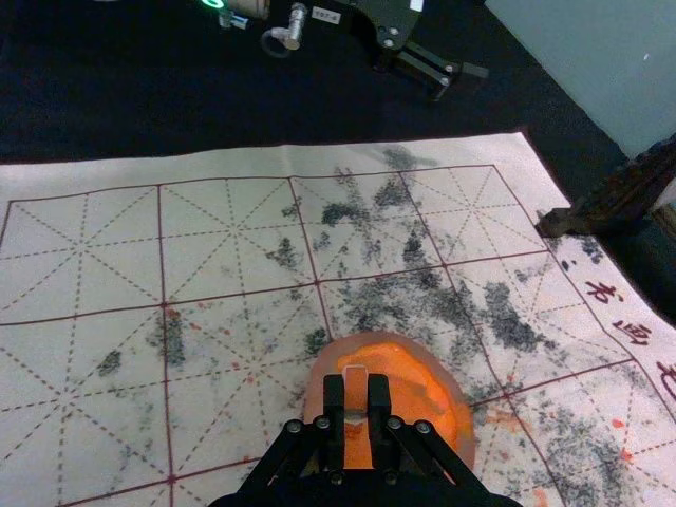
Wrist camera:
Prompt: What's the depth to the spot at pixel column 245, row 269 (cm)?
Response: About 28.1 centimetres.

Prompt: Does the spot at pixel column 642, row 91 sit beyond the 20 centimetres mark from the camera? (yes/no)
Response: Yes.

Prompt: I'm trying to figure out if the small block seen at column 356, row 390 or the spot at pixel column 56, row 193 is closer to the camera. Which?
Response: The small block seen at column 356, row 390.

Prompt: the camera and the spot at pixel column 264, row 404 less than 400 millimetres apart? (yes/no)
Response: Yes.

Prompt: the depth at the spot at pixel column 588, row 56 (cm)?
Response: About 46.2 centimetres.

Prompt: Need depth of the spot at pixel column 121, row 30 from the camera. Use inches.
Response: About 16.4 inches.

